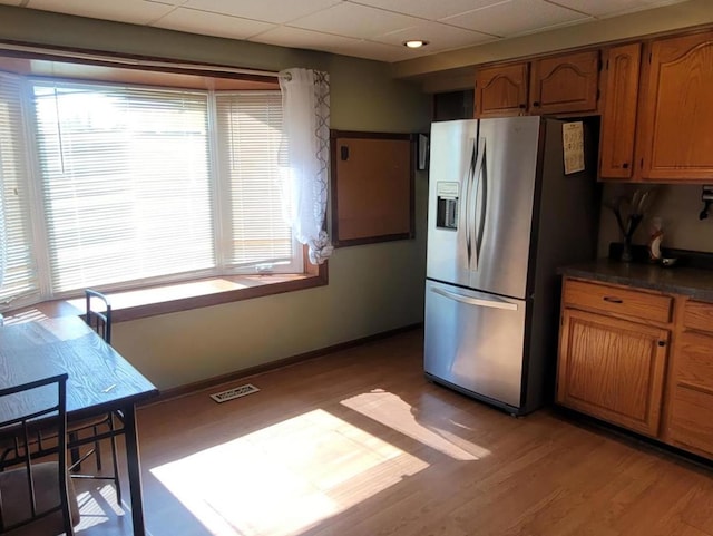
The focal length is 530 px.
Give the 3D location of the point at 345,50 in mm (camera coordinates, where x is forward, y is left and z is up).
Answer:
(3779, 75, 1542)

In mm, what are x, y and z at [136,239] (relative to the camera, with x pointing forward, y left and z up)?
(3570, 1475, 194)

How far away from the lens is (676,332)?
2.63 metres

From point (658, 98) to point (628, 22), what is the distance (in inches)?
17.0

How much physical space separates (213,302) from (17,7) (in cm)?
193

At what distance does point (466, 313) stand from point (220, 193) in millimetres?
1943

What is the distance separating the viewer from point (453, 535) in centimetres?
217

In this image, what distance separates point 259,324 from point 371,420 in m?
1.16

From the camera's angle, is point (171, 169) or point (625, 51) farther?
point (171, 169)

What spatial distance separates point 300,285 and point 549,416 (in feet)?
6.32

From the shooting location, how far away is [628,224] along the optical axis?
3.30 m

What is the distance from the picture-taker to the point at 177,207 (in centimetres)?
371

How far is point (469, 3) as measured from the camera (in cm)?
263

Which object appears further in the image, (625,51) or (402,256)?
(402,256)

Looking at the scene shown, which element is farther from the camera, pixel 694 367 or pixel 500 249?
pixel 500 249

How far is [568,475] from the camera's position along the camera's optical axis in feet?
8.50

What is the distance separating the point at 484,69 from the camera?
12.0 ft

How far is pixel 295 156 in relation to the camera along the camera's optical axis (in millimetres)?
3730

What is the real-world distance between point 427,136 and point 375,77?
70 cm

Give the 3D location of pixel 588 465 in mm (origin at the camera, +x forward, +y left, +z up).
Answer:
(2678, -1168, -992)

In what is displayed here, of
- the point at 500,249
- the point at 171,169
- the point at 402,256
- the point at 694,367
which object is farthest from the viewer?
the point at 402,256

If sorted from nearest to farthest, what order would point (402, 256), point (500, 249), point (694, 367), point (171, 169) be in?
point (694, 367) < point (500, 249) < point (171, 169) < point (402, 256)

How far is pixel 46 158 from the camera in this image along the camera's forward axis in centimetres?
317
